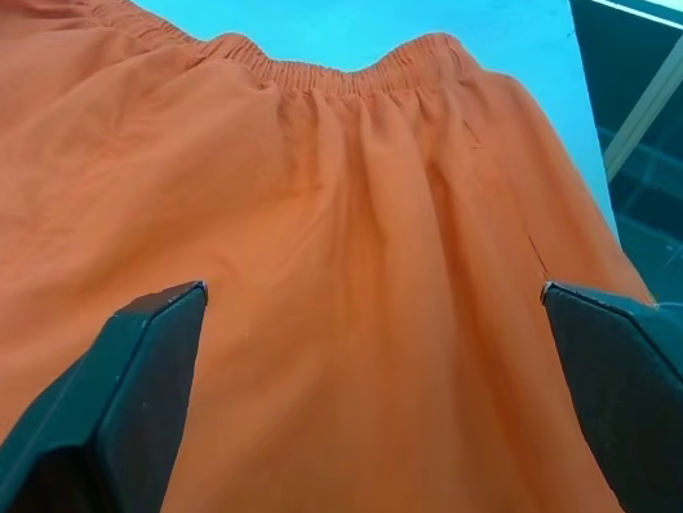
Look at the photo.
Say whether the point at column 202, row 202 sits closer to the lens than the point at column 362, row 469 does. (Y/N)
N
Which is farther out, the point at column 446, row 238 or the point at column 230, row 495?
the point at column 446, row 238
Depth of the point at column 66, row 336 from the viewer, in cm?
14 cm
